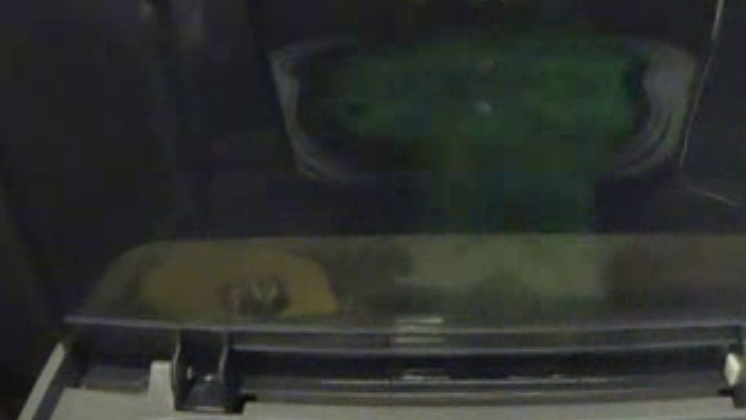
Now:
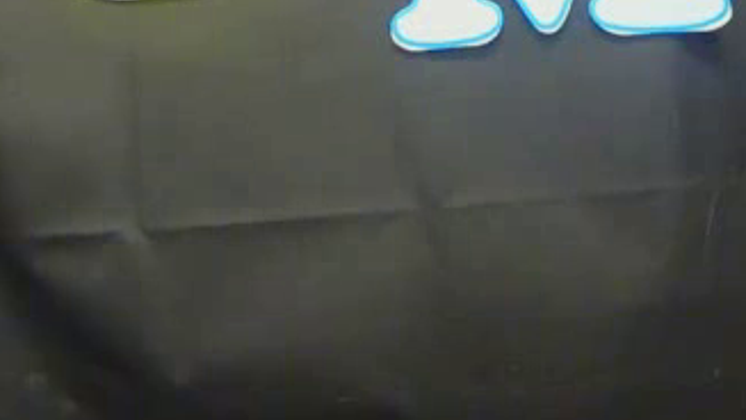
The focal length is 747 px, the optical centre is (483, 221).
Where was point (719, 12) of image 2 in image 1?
out of view
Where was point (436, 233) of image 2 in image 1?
out of view
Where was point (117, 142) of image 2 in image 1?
out of view
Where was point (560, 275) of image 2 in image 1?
out of view
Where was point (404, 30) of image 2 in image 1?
out of view
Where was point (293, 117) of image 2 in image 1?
out of view
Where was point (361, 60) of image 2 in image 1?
out of view
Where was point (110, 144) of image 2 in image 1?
out of view
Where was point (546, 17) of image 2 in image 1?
out of view
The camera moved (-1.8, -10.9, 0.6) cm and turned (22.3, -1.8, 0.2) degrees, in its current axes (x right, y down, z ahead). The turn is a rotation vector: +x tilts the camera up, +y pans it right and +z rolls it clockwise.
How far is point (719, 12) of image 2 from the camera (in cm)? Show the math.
Match in image 1: out of view, so can't triangulate
Estimated depth ≈ 76.1 cm
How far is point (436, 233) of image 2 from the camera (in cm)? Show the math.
Match in image 1: out of view, so can't triangulate
Estimated depth ≈ 76.3 cm
